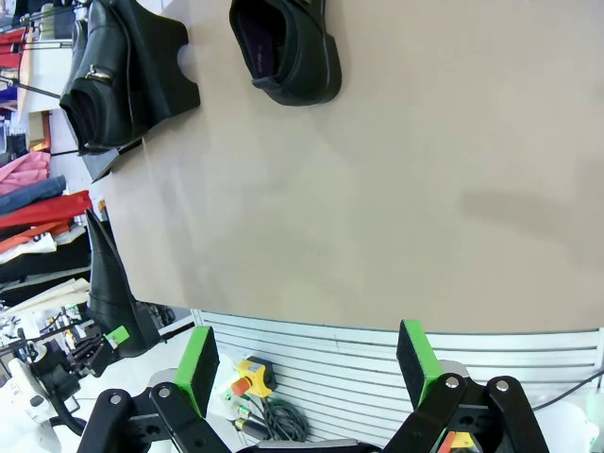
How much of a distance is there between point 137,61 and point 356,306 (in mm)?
482

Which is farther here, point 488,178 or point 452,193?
point 452,193

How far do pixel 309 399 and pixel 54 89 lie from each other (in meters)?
3.039

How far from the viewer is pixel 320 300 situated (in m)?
0.461

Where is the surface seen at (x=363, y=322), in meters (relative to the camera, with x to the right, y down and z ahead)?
(0.079, 0.114, 0.425)

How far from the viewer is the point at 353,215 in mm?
396

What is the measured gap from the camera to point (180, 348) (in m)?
1.152

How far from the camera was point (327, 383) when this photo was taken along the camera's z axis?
27.53 inches

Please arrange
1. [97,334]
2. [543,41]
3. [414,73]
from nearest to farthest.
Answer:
[543,41] < [414,73] < [97,334]

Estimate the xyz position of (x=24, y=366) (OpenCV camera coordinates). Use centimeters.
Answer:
(-40.2, 19.4, 35.2)

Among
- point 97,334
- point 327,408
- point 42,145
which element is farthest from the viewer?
point 42,145

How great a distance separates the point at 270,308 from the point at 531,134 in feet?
1.412

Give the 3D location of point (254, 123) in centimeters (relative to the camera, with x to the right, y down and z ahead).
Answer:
(-6.5, -15.1, 45.4)

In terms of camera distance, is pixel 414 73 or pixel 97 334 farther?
pixel 97 334

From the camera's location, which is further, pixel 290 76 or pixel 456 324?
pixel 456 324

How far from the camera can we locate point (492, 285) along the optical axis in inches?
12.22

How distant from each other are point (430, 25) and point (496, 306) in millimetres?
291

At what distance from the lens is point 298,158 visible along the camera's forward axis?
0.424 metres

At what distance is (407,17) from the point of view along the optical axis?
29.0cm

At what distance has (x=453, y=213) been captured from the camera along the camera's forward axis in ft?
1.053

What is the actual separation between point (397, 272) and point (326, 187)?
131 mm

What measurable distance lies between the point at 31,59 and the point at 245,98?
9.201 ft

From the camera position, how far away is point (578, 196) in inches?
9.29
